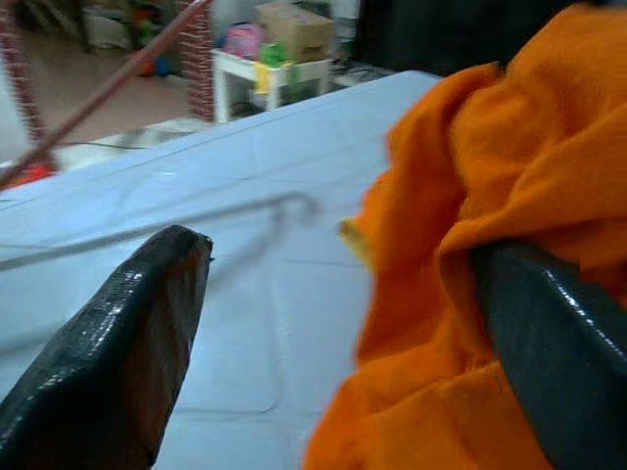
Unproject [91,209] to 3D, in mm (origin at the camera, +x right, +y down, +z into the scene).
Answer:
(-170, -18, 310)

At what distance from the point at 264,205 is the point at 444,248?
252mm

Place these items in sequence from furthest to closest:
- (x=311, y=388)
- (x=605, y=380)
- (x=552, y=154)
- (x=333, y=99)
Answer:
1. (x=333, y=99)
2. (x=311, y=388)
3. (x=552, y=154)
4. (x=605, y=380)

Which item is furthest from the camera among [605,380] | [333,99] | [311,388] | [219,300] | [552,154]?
[333,99]

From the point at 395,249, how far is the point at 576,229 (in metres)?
0.05

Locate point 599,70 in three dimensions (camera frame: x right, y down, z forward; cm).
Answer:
(6.3, -3.5, 8.8)

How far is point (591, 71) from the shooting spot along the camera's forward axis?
0.291ft

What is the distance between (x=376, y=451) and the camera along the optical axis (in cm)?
10.7

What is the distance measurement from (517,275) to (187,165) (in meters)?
0.34

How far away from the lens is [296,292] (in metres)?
0.26

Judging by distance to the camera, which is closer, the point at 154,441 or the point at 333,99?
the point at 154,441

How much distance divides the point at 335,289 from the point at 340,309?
0.70 inches

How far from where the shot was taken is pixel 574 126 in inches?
3.56

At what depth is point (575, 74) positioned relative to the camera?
91mm

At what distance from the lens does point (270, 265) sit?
10.79 inches

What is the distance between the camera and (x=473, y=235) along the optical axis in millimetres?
89

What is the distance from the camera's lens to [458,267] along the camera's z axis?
0.312ft

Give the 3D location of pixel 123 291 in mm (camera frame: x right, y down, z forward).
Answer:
(-31, 10, 67)

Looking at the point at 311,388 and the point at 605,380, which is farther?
the point at 311,388

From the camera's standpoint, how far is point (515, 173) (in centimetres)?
9.5

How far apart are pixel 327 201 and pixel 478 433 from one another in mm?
269

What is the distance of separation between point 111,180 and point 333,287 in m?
0.22

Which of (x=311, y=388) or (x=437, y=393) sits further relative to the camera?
(x=311, y=388)
